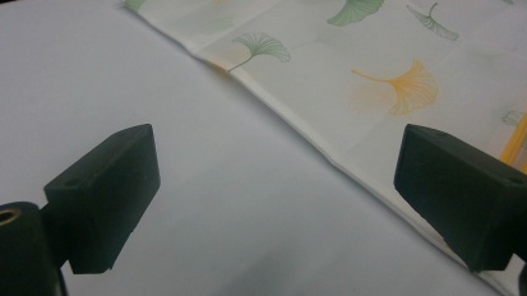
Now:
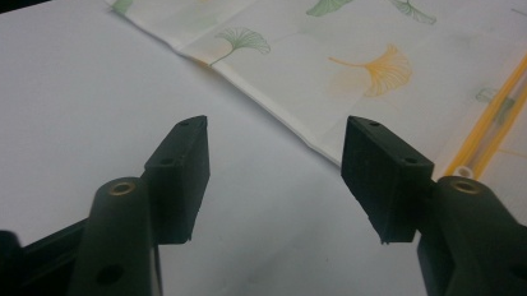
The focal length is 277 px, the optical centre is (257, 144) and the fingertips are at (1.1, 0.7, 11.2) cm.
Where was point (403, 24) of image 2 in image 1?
[426, 39]
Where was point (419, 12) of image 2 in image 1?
[441, 26]
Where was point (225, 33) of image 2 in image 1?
[243, 38]
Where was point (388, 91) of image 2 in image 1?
[414, 109]
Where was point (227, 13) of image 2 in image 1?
[244, 16]
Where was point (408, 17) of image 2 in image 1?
[431, 31]
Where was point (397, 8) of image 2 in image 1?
[420, 21]
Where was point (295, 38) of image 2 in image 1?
[315, 47]
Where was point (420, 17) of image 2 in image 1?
[443, 32]
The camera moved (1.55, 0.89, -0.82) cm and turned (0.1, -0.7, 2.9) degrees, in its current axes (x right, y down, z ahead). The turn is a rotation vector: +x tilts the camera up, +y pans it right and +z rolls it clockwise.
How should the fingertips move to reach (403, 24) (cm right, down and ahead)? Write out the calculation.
Same point in image 1: (426, 39)
Lens distortion: small
Without the rotation = (426, 39) rotated by (-0.1, 0.7, -2.9) degrees = (425, 30)
Parallax in x = 425 − 403 = 22 px
Pixels from centre = 425 − 257 = 168 px
Depth = (focal length × move right − pixels from centre × move ahead) / parallax = (277 × 1.55 − 168 × (-0.82)) / 22 = (429.35 − (-137.76)) / 22 = 567.11 / 22 = 25.8 cm
Right of the camera ≈ 13.8 cm
Down from the camera ≈ -11.3 cm
Offset = (right, down, depth) − fingertips = (13.8, -11.3, 25.8) − (1.1, 0.7, 11.2) = (12.7, -12.0, 14.6) cm
Would closing now pinch that exact spot? no
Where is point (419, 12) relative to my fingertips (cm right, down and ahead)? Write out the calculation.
Same point in image 1: (441, 26)
Lens distortion: small
Without the rotation = (441, 26) rotated by (-0.1, 0.7, -2.9) degrees = (440, 16)
Parallax in x = 440 − 419 = 21 px
Pixels from centre = 440 − 257 = 183 px
Depth = (focal length × move right − pixels from centre × move ahead) / parallax = (277 × 1.55 − 183 × (-0.82)) / 21 = (429.35 − (-150.06)) / 21 = 579.41 / 21 = 27.6 cm
Right of the camera ≈ 16.3 cm
Down from the camera ≈ -13.4 cm
Offset = (right, down, depth) − fingertips = (16.3, -13.4, 27.6) − (1.1, 0.7, 11.2) = (15.2, -14.1, 16.4) cm
Would closing now pinch that exact spot? no
